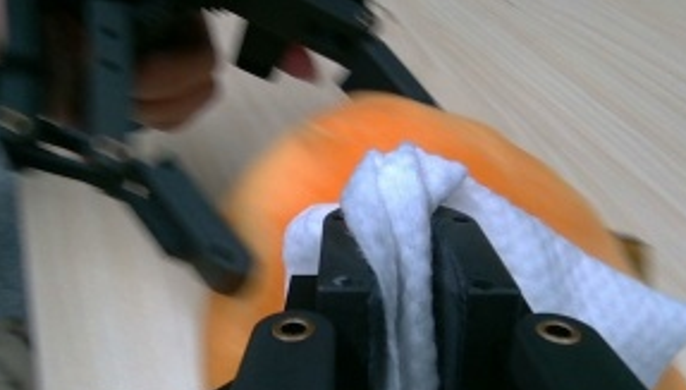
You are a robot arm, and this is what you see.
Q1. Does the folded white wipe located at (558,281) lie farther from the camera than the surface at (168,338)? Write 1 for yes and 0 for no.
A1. 0

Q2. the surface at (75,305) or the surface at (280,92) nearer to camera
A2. The surface at (75,305).

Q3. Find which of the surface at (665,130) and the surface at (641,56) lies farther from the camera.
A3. The surface at (641,56).

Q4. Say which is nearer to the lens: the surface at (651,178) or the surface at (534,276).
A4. The surface at (534,276).

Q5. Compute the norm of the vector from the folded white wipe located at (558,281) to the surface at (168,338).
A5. 17.2 centimeters.

